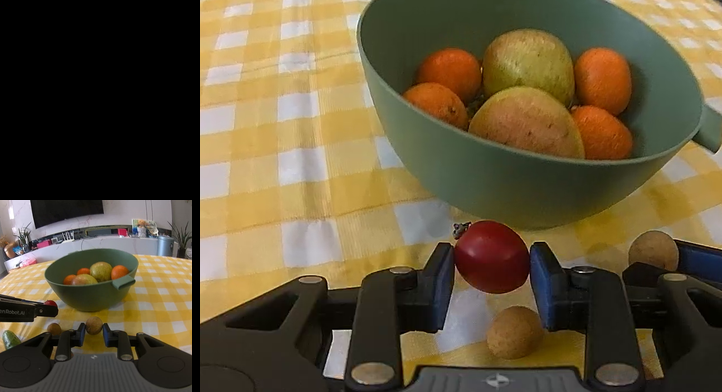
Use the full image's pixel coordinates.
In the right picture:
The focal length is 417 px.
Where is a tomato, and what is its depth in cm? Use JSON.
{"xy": [491, 255], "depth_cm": 14.8}
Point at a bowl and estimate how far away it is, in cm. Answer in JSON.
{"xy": [506, 183], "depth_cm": 17.1}
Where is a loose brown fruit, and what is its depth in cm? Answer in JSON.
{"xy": [514, 332], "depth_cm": 16.8}
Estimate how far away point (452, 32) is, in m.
0.285
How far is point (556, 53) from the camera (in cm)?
25.8
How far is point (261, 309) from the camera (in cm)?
7.8
